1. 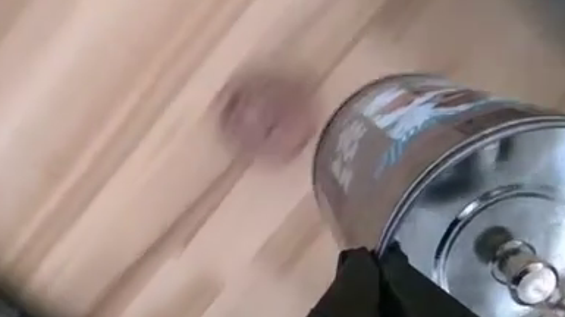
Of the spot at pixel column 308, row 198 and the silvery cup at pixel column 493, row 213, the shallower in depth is the silvery cup at pixel column 493, row 213.
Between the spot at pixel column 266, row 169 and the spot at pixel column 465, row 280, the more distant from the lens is the spot at pixel column 266, row 169.
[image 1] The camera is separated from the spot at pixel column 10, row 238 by 14.2 in.
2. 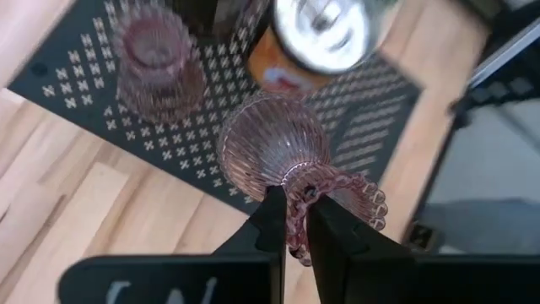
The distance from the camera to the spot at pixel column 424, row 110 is 19.4 in.
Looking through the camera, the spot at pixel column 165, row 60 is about 6.0 in away.
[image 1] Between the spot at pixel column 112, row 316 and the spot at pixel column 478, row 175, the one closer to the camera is the spot at pixel column 478, row 175.
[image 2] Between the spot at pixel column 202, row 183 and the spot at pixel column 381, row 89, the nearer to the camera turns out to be the spot at pixel column 202, row 183.
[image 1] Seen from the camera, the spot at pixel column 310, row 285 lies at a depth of 13.8 in.
